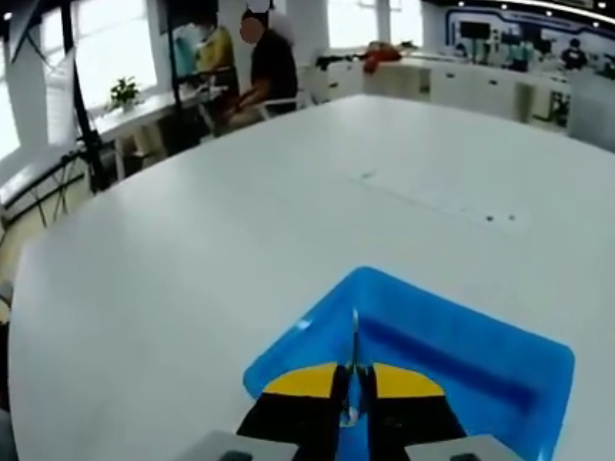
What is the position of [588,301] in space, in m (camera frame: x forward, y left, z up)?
(0.190, -0.266, -0.075)

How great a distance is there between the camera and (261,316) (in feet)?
0.84

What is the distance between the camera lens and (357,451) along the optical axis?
146 mm

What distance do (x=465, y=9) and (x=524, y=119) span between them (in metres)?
4.18

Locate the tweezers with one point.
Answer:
(356, 346)

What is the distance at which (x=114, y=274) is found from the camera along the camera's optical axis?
0.33m

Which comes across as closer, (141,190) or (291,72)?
(141,190)

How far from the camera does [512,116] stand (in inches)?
73.55

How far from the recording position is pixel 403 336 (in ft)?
0.68

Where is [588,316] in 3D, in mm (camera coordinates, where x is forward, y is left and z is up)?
(178, -253, -85)

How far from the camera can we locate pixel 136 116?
1.71m

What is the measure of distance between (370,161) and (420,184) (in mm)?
115

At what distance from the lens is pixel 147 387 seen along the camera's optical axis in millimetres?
200

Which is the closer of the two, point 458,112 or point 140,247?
point 140,247

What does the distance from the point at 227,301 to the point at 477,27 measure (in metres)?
5.53

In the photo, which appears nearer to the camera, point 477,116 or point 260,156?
point 260,156

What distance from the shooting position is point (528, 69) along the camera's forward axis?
344.1cm

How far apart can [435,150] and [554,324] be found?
412mm
